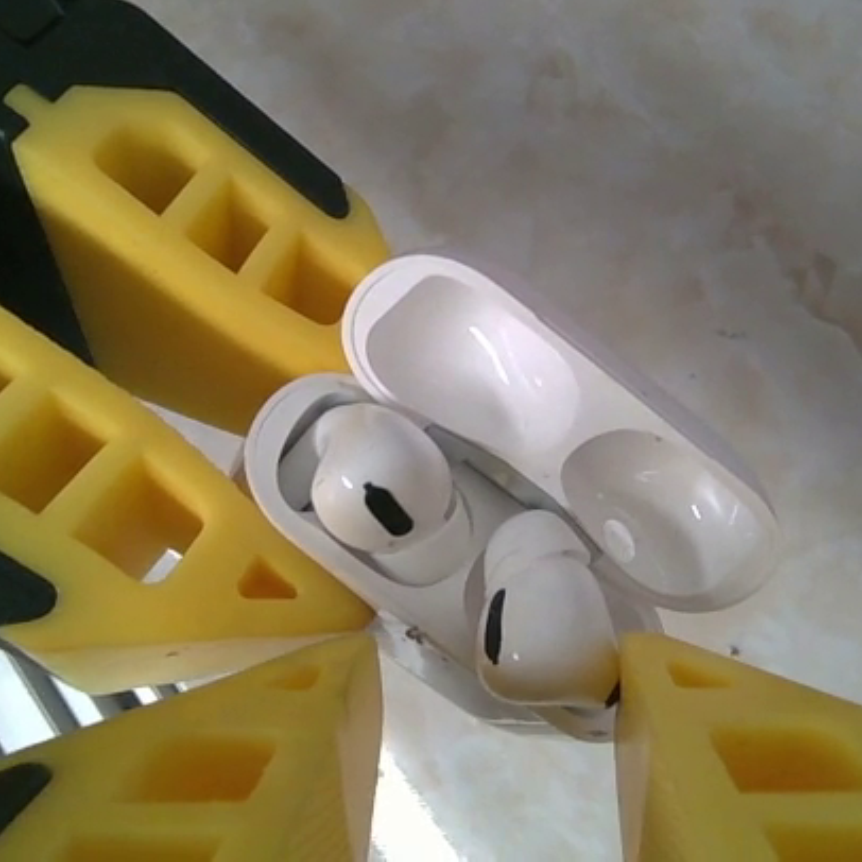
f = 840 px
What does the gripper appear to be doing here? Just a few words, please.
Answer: Handling a white earbud case
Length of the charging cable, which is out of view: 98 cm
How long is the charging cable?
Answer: The charging cable is 98 cm long.
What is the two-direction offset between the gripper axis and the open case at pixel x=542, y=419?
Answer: 6 mm right / 24 mm up
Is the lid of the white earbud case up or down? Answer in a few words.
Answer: Up, the case is open
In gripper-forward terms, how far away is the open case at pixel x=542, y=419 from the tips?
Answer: 15 mm
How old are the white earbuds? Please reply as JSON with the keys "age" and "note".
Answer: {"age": null, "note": "The photo can't show how old the earbuds are."}
